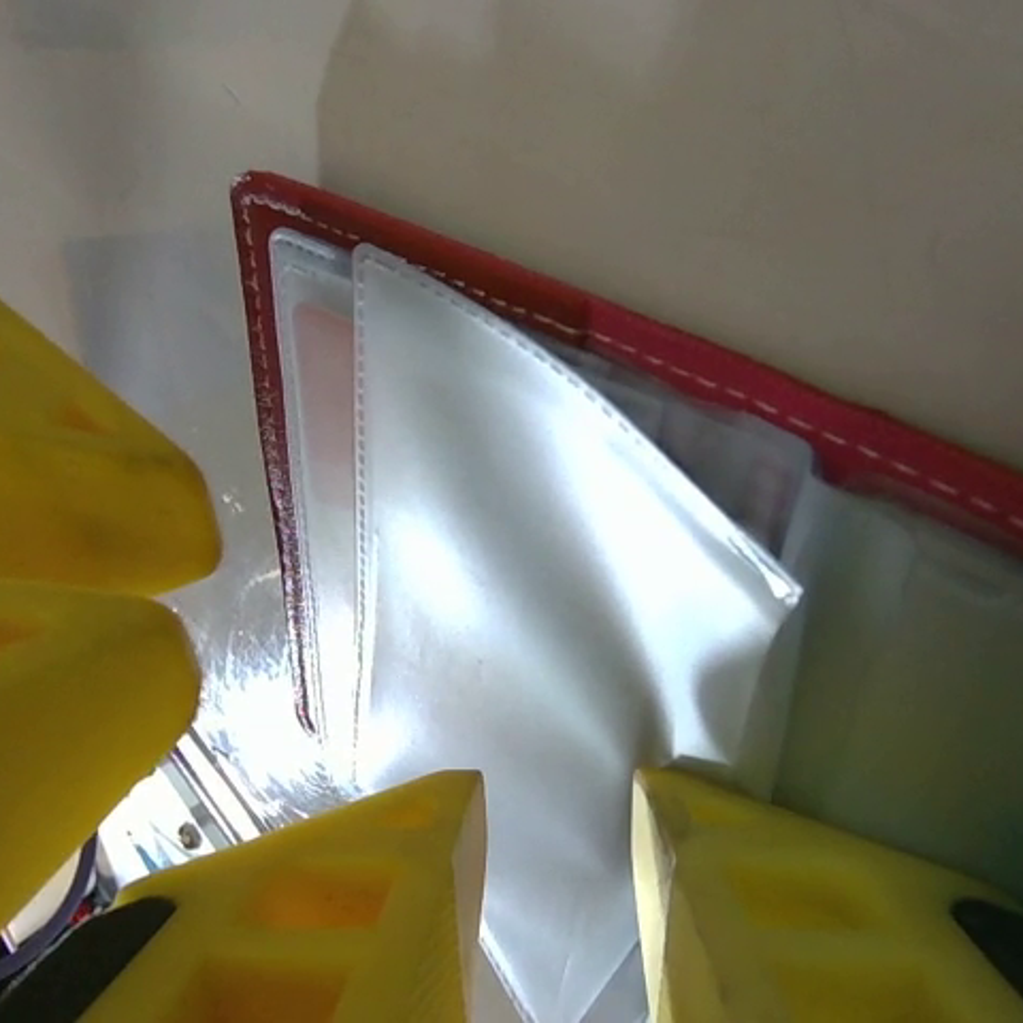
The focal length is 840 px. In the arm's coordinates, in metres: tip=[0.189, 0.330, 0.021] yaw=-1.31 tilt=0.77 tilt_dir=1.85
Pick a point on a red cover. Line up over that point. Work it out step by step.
Red cover: pixel (870, 452)
Going straight down, the gripper lands at: (592, 788)
Offset right in the image: about 0.023 m
Offset up in the image: about 0.049 m
Image right, in the arm's axes = (cos(yaw), sin(yaw)) = (cos(-1.31), sin(-1.31)) = (0.258, -0.966)
Image up, in the arm's axes = (-sin(yaw), cos(yaw)) = (0.966, 0.258)
Move = offset right * image right + offset up * image up = 0.023 * (0.258, -0.966) + 0.049 * (0.966, 0.258) = (0.053, -0.010) m
Goal = tip + move = (0.189, 0.330) + (0.053, -0.010) = (0.242, 0.320) m
Distance to move = sqrt(0.053^2 + (-0.010)^2) = 0.054 m
Lined up to begin with (within 0.02 m)? 0.054 >= 0.02, so no
